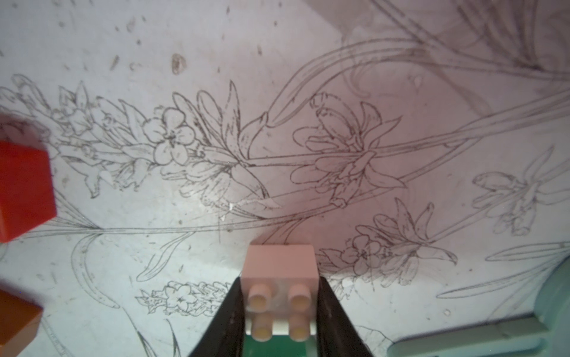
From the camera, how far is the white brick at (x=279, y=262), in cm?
8.7 cm

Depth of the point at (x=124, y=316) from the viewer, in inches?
4.7 in

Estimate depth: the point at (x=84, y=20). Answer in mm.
69 mm

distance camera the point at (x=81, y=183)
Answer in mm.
91 mm

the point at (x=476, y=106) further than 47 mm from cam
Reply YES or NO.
YES

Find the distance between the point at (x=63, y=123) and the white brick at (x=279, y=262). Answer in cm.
10.4 cm

